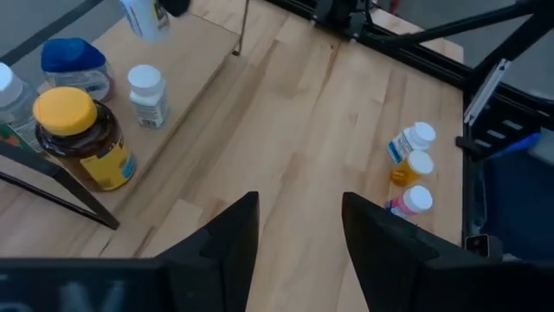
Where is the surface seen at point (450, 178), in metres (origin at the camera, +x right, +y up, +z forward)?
(0.347, -0.041, 0.562)

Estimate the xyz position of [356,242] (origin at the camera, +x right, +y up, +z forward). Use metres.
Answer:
(0.026, -0.028, 0.094)

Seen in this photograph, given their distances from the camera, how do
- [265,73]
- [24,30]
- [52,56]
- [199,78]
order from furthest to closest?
[24,30], [265,73], [199,78], [52,56]

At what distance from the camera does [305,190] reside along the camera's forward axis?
47.5cm

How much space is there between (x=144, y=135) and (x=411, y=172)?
432mm

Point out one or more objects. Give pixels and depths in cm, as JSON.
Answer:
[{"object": "blue-capped bottle", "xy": [74, 64], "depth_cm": 34.3}, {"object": "yellow cap", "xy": [65, 110], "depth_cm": 25.5}, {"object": "bare wooden table", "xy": [294, 130], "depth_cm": 52.8}, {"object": "small white bottle", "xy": [148, 95], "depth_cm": 36.1}, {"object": "light shelf", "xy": [187, 74], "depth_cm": 47.8}]

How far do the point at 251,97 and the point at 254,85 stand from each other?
0.107 feet

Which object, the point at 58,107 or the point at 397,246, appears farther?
the point at 58,107

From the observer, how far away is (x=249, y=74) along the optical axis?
0.57 meters

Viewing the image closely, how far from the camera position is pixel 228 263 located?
0.202 ft

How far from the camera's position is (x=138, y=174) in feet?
1.24

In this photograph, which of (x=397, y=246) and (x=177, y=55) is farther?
(x=177, y=55)

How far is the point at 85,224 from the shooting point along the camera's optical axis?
37.4 cm

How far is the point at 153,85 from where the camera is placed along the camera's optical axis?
0.35 m

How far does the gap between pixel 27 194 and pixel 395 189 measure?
1.881 feet

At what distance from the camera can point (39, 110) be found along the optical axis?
9.82 inches

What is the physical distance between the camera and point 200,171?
44.8 centimetres

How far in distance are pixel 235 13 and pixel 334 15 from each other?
0.24m
